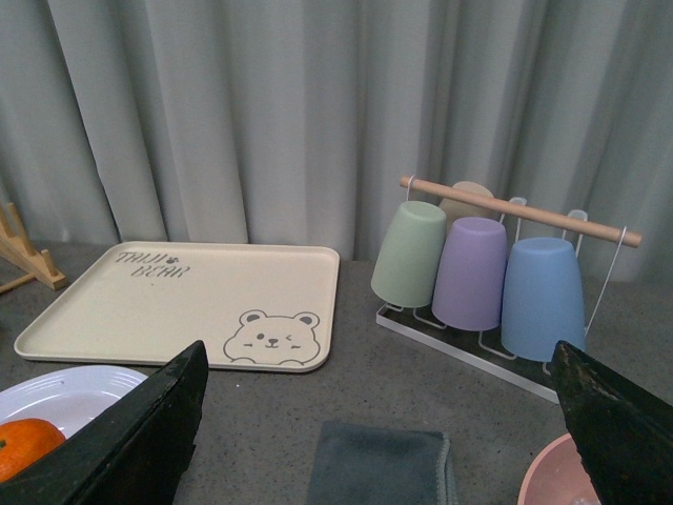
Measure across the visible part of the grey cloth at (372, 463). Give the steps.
Real size ≈ 12.0 cm
Edge pixels: (313, 463), (451, 463)
Apparent size = 451 - 313 = 138 px
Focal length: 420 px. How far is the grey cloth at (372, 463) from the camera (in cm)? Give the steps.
Distance = focal length · real size / apparent size = 420 · 12.0 / 138 = 36.5 cm
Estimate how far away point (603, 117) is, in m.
0.567
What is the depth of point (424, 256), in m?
0.454
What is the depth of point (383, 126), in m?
0.599
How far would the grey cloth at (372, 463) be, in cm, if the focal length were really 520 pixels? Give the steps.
Distance = focal length · real size / apparent size = 520 · 12.0 / 138 = 45.2 cm
